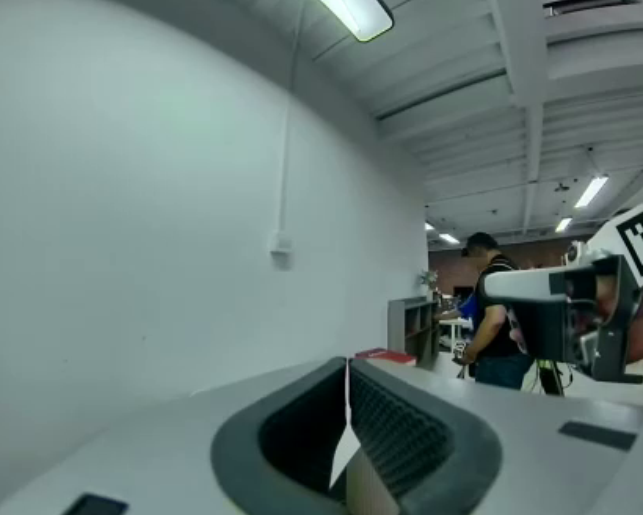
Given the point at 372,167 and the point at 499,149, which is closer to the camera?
the point at 372,167

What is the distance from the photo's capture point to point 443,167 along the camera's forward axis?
2.640 m

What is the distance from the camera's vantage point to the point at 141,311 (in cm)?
65.2

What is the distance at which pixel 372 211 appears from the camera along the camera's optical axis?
168.3cm

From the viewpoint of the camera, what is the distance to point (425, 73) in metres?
1.291

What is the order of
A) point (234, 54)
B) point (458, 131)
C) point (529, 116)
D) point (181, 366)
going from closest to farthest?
point (181, 366) → point (234, 54) → point (529, 116) → point (458, 131)

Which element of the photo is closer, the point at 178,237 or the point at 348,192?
the point at 178,237

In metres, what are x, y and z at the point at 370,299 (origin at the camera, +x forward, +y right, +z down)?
(1.585, 0.336, 0.288)

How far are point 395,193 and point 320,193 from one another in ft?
3.307

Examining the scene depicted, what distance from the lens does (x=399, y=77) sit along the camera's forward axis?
4.511 feet

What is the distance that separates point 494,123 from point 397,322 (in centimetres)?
208.2

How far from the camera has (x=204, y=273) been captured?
0.815 metres

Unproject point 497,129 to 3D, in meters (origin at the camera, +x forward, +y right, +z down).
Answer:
(1.794, 1.739, -1.268)

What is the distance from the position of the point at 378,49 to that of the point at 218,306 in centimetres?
170.3

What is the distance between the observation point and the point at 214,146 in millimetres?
847

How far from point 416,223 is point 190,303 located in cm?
217.2

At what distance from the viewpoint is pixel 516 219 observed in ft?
13.178

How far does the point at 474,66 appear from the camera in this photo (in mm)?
1139

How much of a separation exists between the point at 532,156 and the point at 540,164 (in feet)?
1.973

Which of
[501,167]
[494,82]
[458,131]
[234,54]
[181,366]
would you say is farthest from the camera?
[501,167]

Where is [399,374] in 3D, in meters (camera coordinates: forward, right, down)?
(0.092, 0.032, 0.050)

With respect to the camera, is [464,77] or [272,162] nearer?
[272,162]

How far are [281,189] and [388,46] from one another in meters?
1.165
